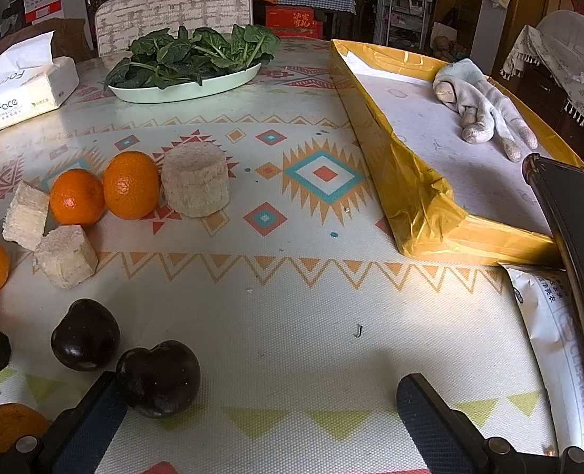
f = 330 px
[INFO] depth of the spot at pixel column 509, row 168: 24 centimeters
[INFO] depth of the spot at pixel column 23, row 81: 25 centimeters
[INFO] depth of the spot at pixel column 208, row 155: 15 centimeters
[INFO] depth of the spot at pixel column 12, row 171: 20 centimeters
